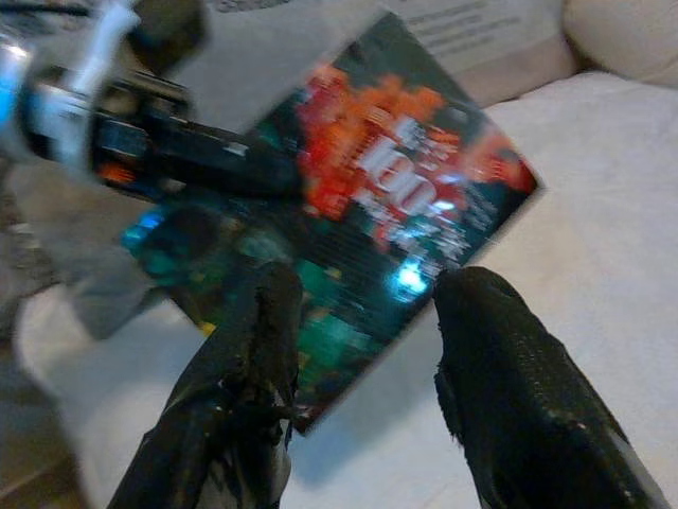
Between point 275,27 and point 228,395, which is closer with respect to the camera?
point 228,395

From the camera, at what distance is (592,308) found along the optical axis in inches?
15.75

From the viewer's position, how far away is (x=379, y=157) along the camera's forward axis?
0.259 m

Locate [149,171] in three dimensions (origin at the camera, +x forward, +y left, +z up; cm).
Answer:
(22.4, 9.8, 4.2)

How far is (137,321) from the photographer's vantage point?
411 mm

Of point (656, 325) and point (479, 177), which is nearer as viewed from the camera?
point (479, 177)

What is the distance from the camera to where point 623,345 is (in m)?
0.366

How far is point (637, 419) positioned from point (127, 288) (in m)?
0.424

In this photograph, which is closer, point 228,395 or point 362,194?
point 228,395

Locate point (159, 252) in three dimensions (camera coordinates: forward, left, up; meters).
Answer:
(0.237, 0.098, 0.000)

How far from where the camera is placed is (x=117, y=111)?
0.701ft

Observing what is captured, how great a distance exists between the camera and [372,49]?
26.4 cm

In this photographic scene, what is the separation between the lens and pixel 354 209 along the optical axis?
255 millimetres

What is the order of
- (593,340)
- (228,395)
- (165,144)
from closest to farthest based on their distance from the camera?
(228,395)
(165,144)
(593,340)

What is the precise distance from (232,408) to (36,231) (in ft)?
1.234

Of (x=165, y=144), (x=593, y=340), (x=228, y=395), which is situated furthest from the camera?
(x=593, y=340)

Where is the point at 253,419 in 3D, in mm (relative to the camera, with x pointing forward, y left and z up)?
(63, 12, -24)

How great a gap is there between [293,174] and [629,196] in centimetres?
50.4

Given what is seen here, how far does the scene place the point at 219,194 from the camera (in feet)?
0.794

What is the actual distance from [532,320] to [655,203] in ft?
1.947

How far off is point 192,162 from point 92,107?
0.165 ft

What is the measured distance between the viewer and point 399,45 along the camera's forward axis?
0.266 meters

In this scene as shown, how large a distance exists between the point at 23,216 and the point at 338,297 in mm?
282
